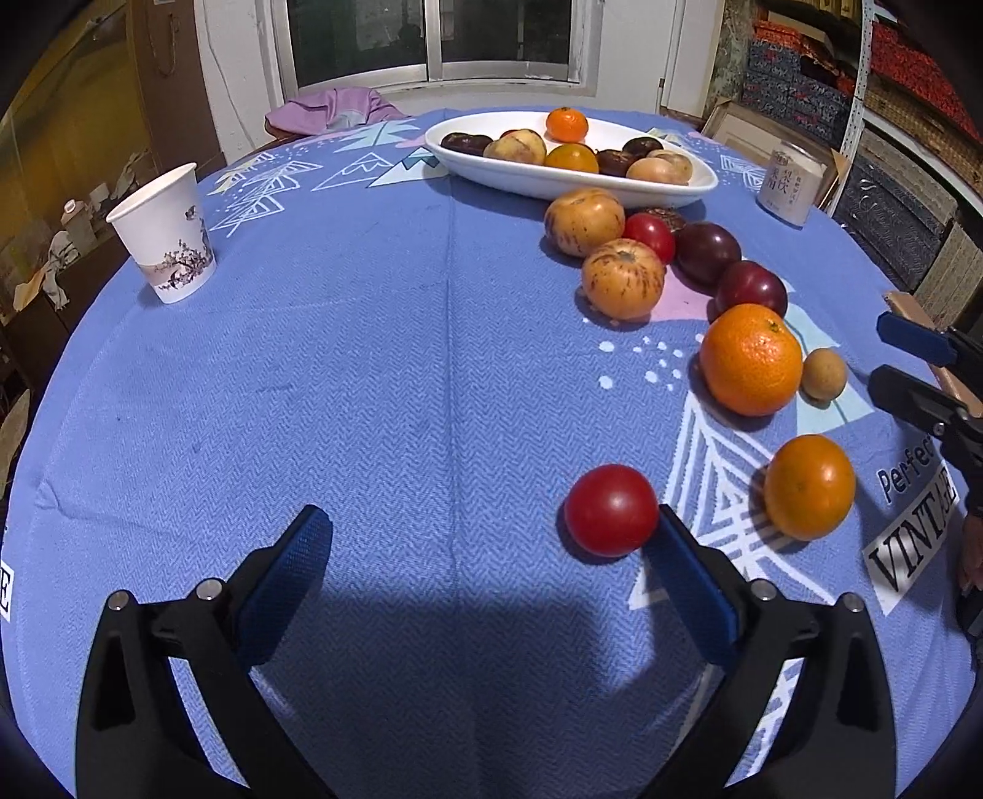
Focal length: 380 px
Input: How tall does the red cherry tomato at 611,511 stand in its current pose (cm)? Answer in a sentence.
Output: In this pose, the height of the red cherry tomato at 611,511 is 2.3 cm.
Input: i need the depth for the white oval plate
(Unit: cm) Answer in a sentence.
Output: The camera sees the white oval plate at a depth of 20.2 cm.
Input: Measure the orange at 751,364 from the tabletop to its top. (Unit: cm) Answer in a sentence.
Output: The orange at 751,364 stands 3.9 cm high.
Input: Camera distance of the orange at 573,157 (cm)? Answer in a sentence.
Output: Along the camera's viewing axis, the orange at 573,157 is 21.0 cm out.
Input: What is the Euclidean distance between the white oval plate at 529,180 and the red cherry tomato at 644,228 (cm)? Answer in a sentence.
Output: The red cherry tomato at 644,228 lies at a distance from the white oval plate at 529,180 of about 7.8 cm.
